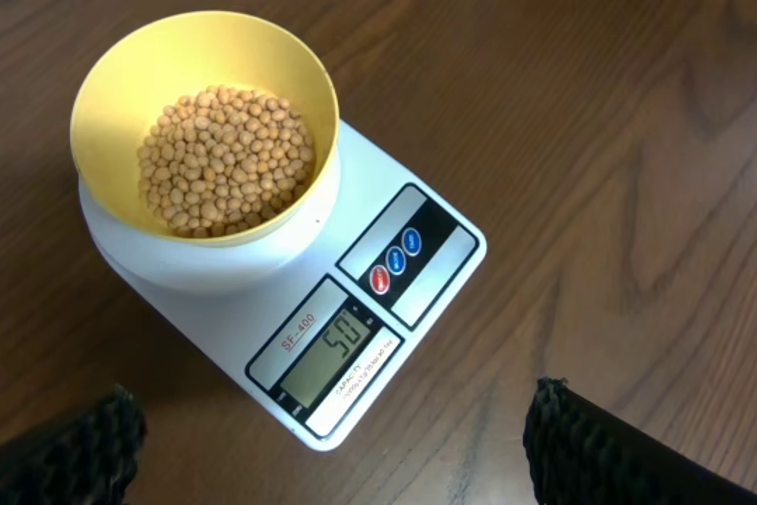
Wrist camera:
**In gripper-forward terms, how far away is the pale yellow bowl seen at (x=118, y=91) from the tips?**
16.2cm forward.

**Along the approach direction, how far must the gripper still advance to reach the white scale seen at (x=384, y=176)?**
Around 18.9cm to go.

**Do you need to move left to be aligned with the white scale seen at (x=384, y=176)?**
No.

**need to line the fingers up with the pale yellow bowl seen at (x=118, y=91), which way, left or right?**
left

